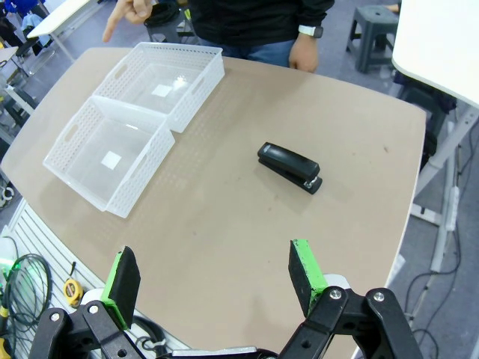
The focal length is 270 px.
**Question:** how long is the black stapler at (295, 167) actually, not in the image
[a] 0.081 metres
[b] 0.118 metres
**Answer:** b

